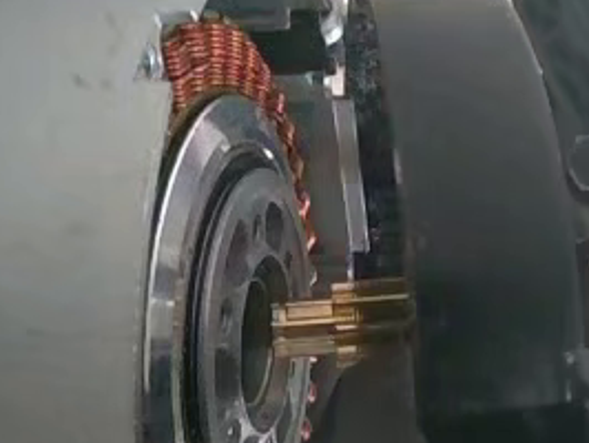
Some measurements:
* **lens-to-motor housing located at (5, 359) distance:** 8 cm
* **pixel (153, 140) depth value:** 8 cm
* **shallower of pixel (455, 89) and pixel (262, 399):** pixel (455, 89)
* **distance between the motor housing located at (5, 359) and pixel (153, 140):** 2 cm
